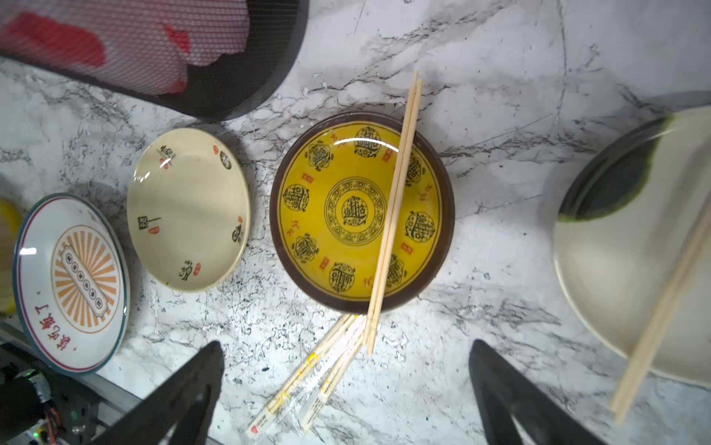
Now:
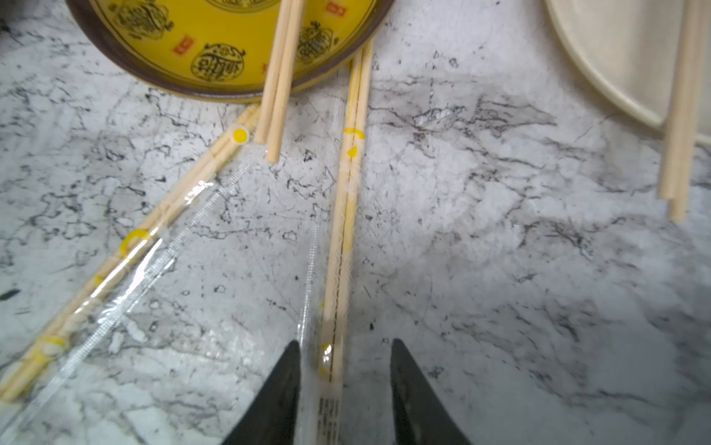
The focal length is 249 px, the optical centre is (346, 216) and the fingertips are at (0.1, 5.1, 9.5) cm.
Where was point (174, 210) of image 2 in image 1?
[327, 347]
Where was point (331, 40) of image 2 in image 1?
[402, 271]
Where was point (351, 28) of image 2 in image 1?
[417, 266]
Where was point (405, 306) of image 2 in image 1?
[446, 413]
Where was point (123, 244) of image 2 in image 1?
[307, 357]
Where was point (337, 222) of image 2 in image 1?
[409, 363]
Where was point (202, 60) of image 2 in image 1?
[333, 273]
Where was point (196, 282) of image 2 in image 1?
[340, 379]
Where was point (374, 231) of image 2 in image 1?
[429, 371]
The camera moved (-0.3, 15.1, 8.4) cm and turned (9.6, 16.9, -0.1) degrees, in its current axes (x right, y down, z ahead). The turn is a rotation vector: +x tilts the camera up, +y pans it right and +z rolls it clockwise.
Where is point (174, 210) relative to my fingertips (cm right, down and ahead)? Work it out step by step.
Match in image 1: (327, 347)
Lens distortion: small, but non-square pixels can throw off triangulation
Depth by eye ≈ 11.2 cm
Right of the camera = (x − centre x) × depth / focal length = (174 − 346) × 11.2 / 249 = -7.7 cm
Down from the camera = (y − centre y) × depth / focal length = (210 − 216) × 11.2 / 249 = -0.3 cm
From the fingertips = (right, down, depth) − fingertips = (-7.7, -0.3, 11.2) − (0.1, 5.1, 9.5) = (-7.8, -5.4, 1.7) cm
Is that point where the fingertips would close? no
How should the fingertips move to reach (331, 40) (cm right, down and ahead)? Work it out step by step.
Match in image 1: (402, 271)
Lens distortion: small
With the camera's turn undone = (402, 271) rotated by (-9.6, -16.9, 0.1) degrees = (328, 315)
Parallax in y = 315 − 40 = 275 px
Pixels from centre = 315 − 216 = 99 px
Depth = (focal length × move down − pixels from centre × move ahead) / parallax = (249 × 15.1 − 99 × 8.4) / 275 = (3759.9 − 831.6) / 275 = 2928.3 / 275 = 10.6 cm
Right of the camera ≈ -0.6 cm
Down from the camera ≈ -6.9 cm
From the fingertips = (right, down, depth) − fingertips = (-0.6, -6.9, 10.6) − (0.1, 5.1, 9.5) = (-0.7, -12.0, 1.1) cm
Is that point where the fingertips would close? no
